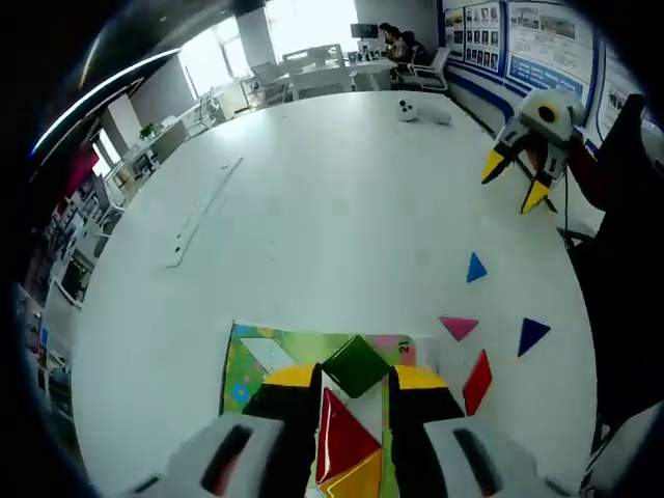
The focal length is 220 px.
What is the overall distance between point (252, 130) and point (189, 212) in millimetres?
362

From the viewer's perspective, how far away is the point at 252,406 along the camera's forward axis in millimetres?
65

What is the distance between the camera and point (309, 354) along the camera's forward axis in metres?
0.166

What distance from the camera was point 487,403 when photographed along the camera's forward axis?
13.7 cm

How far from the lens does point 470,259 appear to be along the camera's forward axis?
0.214 meters

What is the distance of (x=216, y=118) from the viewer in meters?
2.318

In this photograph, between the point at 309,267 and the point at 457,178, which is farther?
the point at 457,178

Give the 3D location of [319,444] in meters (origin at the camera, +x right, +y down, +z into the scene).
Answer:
(-0.022, 0.132, 0.122)

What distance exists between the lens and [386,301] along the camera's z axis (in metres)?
0.203

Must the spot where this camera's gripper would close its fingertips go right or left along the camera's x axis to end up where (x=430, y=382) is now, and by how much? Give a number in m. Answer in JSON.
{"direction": "right", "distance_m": 0.039}

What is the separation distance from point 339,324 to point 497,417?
0.178 metres

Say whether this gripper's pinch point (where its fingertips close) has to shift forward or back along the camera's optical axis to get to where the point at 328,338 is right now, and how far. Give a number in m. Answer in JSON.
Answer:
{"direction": "forward", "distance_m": 0.048}

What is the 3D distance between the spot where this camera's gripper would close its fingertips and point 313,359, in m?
0.052

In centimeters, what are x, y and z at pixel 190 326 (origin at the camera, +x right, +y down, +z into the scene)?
(-19.4, 7.3, 21.1)

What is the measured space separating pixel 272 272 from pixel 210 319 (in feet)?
0.315

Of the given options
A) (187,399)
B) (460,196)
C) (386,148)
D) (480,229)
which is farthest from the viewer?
(386,148)

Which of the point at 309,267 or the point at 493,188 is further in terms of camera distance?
the point at 493,188

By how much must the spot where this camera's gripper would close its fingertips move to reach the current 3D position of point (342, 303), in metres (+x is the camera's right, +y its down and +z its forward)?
(-0.003, -0.015, 0.083)

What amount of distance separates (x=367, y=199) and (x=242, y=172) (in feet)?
0.911

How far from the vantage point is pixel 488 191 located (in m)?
0.267

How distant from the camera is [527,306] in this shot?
6.86 inches

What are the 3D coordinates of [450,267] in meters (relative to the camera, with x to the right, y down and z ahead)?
(0.107, 0.000, 0.213)

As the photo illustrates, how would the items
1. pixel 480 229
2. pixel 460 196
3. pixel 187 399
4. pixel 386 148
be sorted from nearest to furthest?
pixel 187 399 < pixel 480 229 < pixel 460 196 < pixel 386 148

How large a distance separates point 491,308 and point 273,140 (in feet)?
1.767

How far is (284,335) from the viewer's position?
0.179m

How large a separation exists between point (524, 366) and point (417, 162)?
0.324 m

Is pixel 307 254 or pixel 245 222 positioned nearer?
pixel 307 254
